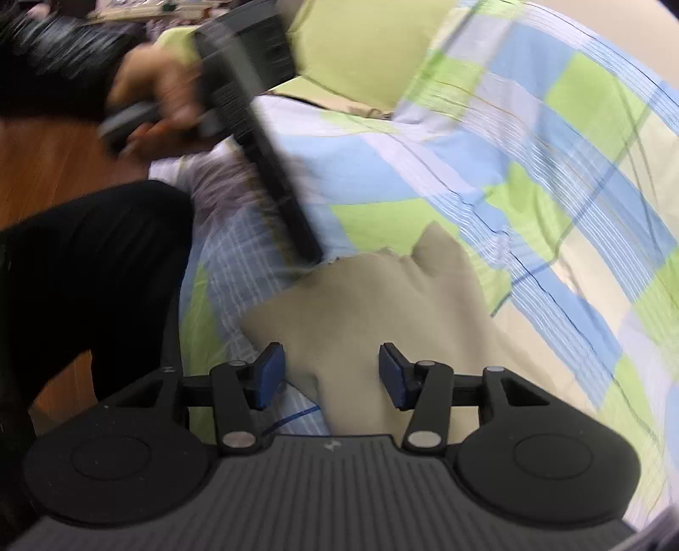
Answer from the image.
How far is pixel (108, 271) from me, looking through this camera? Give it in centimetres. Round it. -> approximately 24 cm
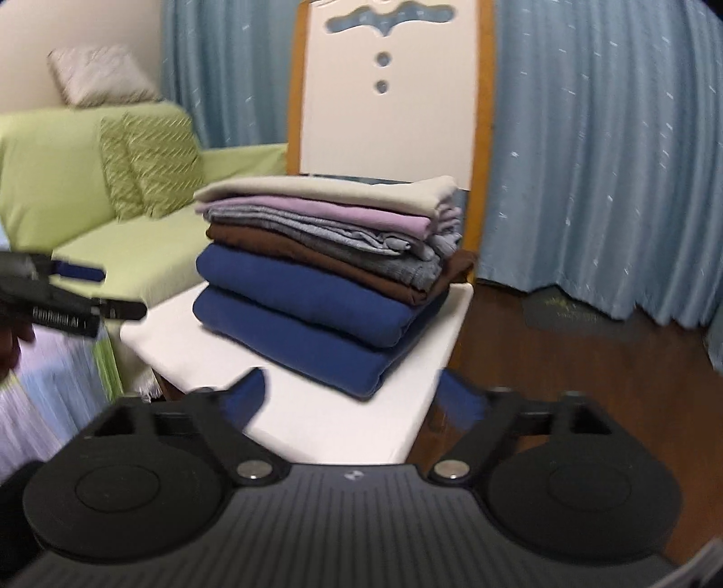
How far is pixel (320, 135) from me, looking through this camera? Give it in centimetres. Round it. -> approximately 53 cm
